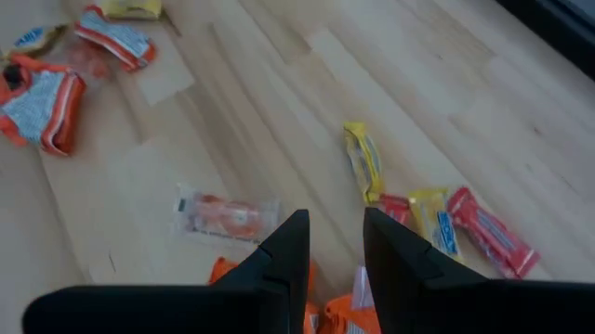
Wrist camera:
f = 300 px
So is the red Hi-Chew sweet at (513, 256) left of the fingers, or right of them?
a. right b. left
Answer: a
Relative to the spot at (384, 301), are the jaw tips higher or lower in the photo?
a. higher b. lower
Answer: a
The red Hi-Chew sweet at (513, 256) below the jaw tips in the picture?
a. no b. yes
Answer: b
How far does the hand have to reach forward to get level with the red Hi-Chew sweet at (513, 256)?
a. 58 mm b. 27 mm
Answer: a
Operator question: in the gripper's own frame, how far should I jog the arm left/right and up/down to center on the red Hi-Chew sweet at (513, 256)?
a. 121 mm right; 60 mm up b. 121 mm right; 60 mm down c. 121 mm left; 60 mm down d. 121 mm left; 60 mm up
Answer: b
